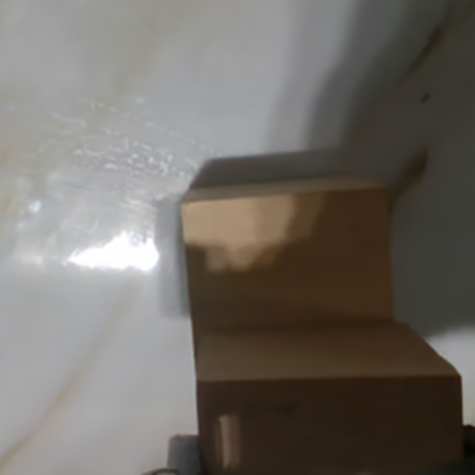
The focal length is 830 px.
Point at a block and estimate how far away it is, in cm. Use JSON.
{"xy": [327, 402], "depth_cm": 17.2}
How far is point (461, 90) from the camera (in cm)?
28.9
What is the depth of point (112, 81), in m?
0.294
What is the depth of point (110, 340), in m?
0.310
